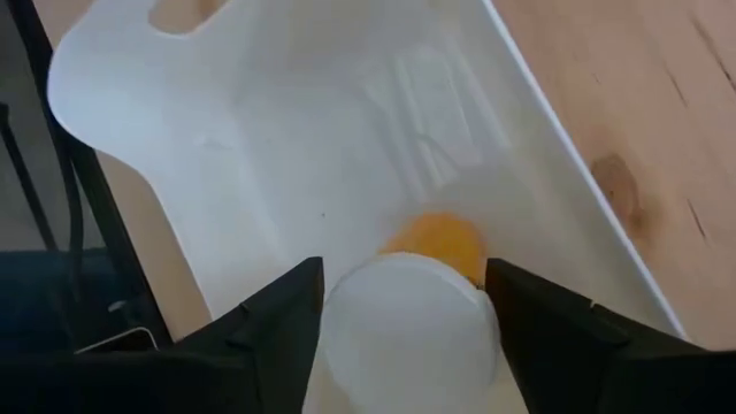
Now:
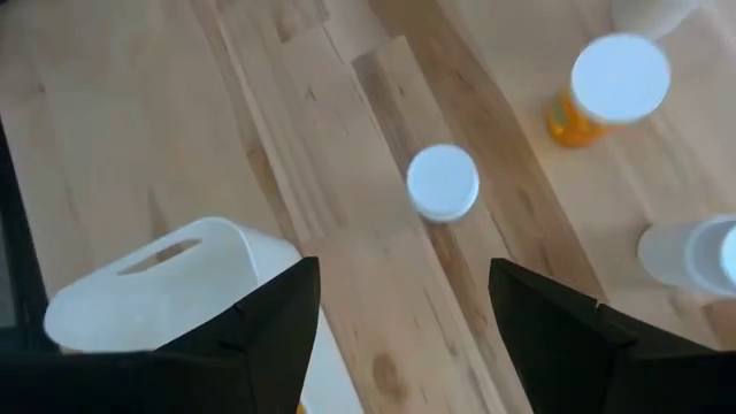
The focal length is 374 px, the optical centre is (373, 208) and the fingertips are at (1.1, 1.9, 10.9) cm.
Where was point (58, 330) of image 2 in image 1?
[71, 118]
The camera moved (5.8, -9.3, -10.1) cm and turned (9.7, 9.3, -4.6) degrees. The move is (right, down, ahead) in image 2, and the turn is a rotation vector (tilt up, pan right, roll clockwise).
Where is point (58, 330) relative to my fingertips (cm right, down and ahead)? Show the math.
Match in image 1: (71, 118)
Lens distortion: small
Without the rotation = (71, 118) rotated by (-9.7, -9.3, 4.6) degrees = (-24, 145)
Disparity in y = 145 − 330 = -185 px
Pixels from centre = 145 − 208 = -63 px
Depth = (focal length × move down − pixels from centre × move ahead) ÷ disparity = (374 × (-9.3) − (-63) × (-10.1)) ÷ (-185) = (-3478.2 − 636.3) ÷ (-185) = -4114.5 ÷ (-185) = 22.2 cm
Right of the camera ≈ -19.0 cm
Down from the camera ≈ 7.4 cm
Offset = (right, down, depth) − fingertips = (-19.0, 7.4, 22.2) − (1.1, 1.9, 10.9) = (-20.1, 5.5, 11.3) cm
Between the fingers? no
